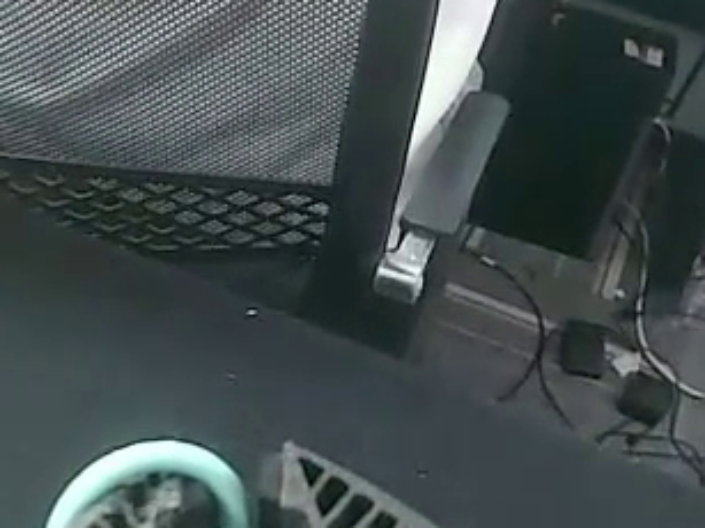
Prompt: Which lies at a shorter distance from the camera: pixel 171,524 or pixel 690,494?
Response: pixel 171,524

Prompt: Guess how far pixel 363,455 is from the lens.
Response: 32.9 centimetres

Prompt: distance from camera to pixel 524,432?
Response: 34.5 centimetres

